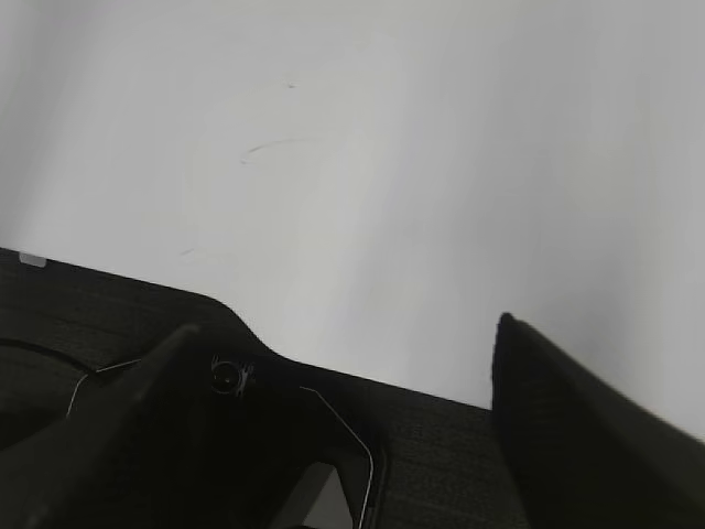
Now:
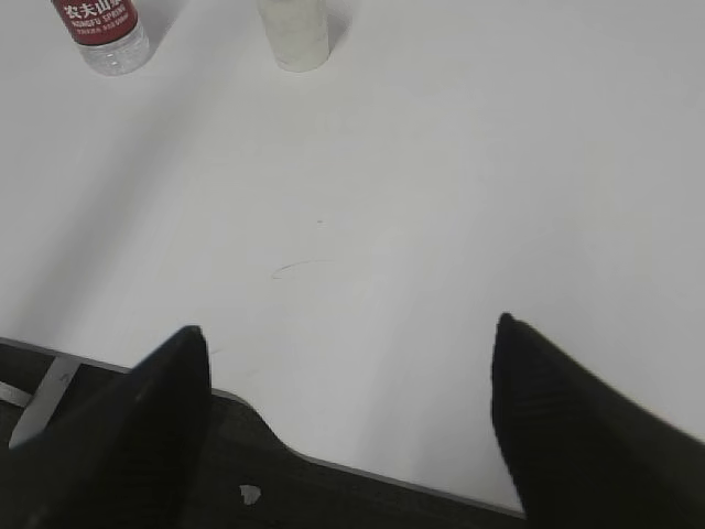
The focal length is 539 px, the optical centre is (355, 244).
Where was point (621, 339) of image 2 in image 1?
[635, 238]
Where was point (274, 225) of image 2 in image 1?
[240, 93]
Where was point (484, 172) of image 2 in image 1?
[499, 15]
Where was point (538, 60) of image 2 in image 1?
out of view
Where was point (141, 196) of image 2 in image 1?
[72, 53]
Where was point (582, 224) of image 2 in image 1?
[612, 90]
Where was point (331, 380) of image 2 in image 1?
[315, 286]
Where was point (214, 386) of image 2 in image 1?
[191, 291]
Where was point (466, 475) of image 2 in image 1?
[454, 382]
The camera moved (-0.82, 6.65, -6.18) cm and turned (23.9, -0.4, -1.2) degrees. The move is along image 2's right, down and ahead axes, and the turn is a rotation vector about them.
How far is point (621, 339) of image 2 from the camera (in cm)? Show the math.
In image 1: (635, 238)
Lens distortion: small
Corrected for the turn = (635, 238) rotated by (-23.9, 0.4, 1.2) degrees = (663, 483)
Disparity in y = 483 - 339 = 144 px
Pixels from centre = 483 - 244 = 239 px
Depth = (focal length * move down - pixels from centre * move ahead) / disparity = (539 * 6.65 - 239 * (-6.18)) / 144 = (3584.35 - (-1477.02)) / 144 = 5061.37 / 144 = 35.1 cm
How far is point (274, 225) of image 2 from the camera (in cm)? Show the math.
In image 1: (240, 93)
Lens distortion: small
Corrected for the turn = (240, 93) rotated by (-23.9, 0.4, 1.2) degrees = (248, 320)
Disparity in y = 320 - 225 = 95 px
Pixels from centre = 320 - 244 = 76 px
Depth = (focal length * move down - pixels from centre * move ahead) / disparity = (539 * 6.65 - 76 * (-6.18)) / 95 = (3584.35 - (-469.68)) / 95 = 4054.03 / 95 = 42.7 cm
